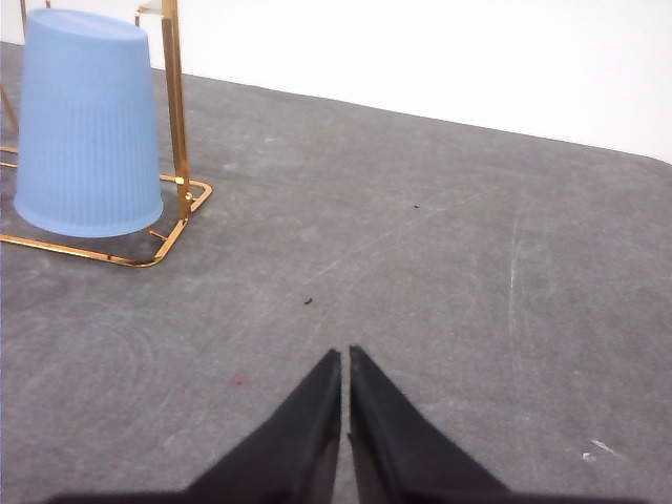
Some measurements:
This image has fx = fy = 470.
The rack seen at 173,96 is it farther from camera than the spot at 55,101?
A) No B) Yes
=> B
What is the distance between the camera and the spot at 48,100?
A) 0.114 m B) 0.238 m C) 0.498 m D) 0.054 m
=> B
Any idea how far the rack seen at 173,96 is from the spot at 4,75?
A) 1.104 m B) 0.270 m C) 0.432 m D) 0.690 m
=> C
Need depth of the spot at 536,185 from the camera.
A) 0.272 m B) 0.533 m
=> B
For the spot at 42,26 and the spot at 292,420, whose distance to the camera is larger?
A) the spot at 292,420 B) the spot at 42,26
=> B
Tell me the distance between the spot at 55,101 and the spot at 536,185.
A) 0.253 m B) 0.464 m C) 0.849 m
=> B
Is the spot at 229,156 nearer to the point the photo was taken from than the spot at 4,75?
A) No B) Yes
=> B
